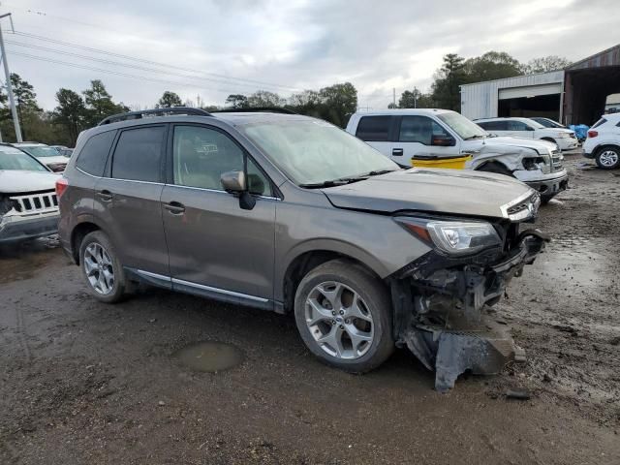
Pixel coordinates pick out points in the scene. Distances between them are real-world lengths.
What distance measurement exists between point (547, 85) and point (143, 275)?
1583 inches

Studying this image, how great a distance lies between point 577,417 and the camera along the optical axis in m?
2.75

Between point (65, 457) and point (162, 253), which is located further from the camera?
point (162, 253)

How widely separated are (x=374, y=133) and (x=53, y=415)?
8138 mm

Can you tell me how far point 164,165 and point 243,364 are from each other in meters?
1.94

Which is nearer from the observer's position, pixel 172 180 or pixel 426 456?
pixel 426 456

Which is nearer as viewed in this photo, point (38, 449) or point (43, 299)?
point (38, 449)

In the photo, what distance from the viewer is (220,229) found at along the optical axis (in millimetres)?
3738

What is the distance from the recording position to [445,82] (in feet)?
211

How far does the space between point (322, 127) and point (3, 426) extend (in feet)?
11.3

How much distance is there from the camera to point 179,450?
8.64 ft

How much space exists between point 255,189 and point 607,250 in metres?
5.09

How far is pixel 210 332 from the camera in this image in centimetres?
419

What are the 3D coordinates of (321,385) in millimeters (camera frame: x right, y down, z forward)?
(78, 1065, 3240)

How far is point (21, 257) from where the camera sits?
299 inches

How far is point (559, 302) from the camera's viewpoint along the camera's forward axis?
4488 millimetres

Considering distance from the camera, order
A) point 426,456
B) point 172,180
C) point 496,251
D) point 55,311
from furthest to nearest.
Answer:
point 55,311
point 172,180
point 496,251
point 426,456

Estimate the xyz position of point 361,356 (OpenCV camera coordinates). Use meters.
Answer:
(0.36, 0.87, 3.25)

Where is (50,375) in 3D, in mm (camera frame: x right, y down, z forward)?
(-1990, 1097, 3562)

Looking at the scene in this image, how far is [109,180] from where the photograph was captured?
467 centimetres

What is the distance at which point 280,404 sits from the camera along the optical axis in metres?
3.04

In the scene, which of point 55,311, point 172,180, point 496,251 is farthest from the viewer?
point 55,311

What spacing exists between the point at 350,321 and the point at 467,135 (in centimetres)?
709
